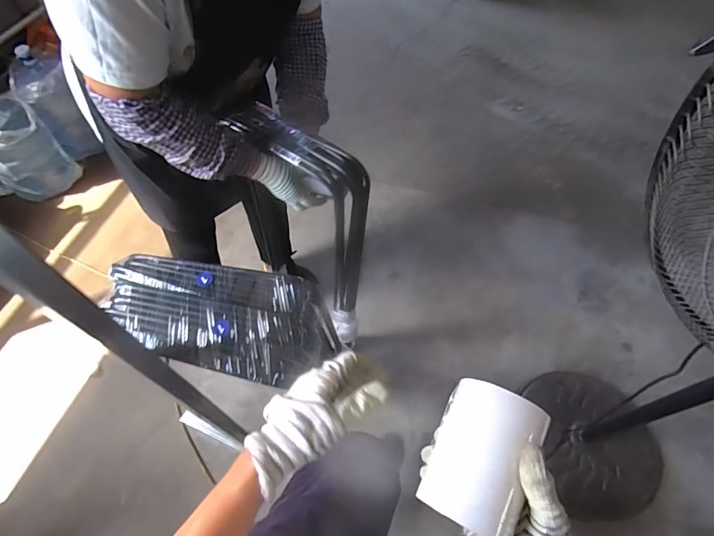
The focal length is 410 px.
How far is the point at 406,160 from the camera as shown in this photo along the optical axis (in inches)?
78.13

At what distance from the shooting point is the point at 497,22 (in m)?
2.38

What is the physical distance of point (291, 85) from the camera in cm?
79.3

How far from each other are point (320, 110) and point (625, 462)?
4.181ft

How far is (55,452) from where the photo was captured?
125.6cm

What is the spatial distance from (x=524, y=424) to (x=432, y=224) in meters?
1.43

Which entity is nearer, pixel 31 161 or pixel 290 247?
pixel 290 247

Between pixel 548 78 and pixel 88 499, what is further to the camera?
pixel 548 78

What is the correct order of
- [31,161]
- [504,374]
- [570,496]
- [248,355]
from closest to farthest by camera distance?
[248,355] → [570,496] → [504,374] → [31,161]

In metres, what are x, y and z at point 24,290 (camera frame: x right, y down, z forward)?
(-0.300, 0.021, 0.359)

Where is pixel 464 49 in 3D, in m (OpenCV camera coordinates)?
(0.613, -1.242, 2.328)

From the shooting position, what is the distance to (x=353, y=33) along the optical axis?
228.5 centimetres

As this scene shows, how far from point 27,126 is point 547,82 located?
2.39 m

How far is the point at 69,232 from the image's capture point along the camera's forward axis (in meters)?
1.70

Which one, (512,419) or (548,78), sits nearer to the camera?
(512,419)

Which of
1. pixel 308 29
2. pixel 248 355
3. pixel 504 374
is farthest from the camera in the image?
pixel 504 374

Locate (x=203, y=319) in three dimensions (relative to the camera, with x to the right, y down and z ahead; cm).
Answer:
(-22.3, 7.5, 58.2)

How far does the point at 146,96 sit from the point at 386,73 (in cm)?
187.8

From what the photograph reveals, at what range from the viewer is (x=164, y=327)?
582 mm

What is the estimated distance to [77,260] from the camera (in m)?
1.62

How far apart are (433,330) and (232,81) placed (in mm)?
1085

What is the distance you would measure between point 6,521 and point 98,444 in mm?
284

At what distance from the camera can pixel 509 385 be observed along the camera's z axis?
1428 mm
